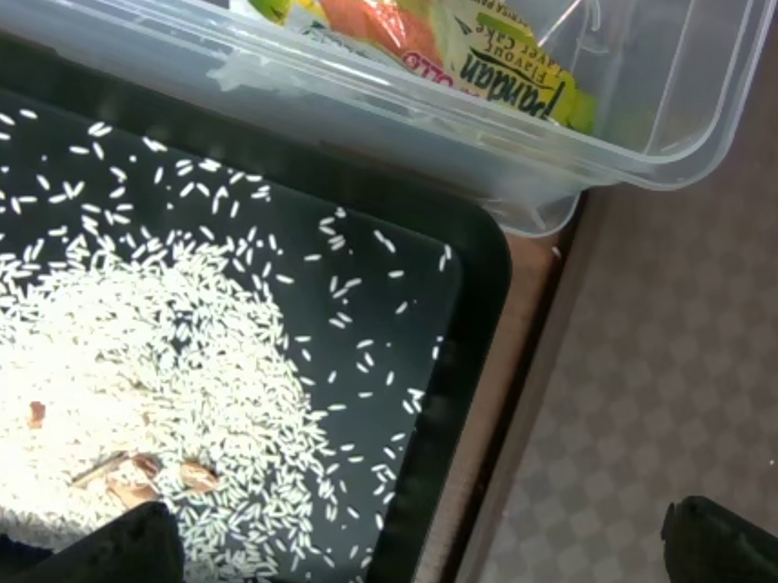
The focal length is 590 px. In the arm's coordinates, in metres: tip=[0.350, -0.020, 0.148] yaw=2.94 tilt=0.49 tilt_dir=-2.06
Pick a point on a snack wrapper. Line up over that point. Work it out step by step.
Snack wrapper: at (460, 40)
Where the gripper would land: (361, 408)
Gap right in the image ~ 0.034 m
Gap up in the image ~ 0.143 m
Image right, in the arm's axes = (cos(yaw), sin(yaw)) = (cos(2.94), sin(2.94)) = (-0.980, 0.200)
Image up, in the arm's axes = (-sin(yaw), cos(yaw)) = (-0.200, -0.980)
Move = gap right * image right + gap up * image up = 0.034 * (-0.980, 0.200) + 0.143 * (-0.200, -0.980) = (-0.062, -0.133) m
Target = tip + move = (0.350, -0.020) + (-0.062, -0.133) = (0.288, -0.153) m
Length of the move = sqrt((-0.062)**2 + (-0.133)**2) = 0.147 m
Lined up to begin with (within 0.02 m)? 0.147 >= 0.02, so no
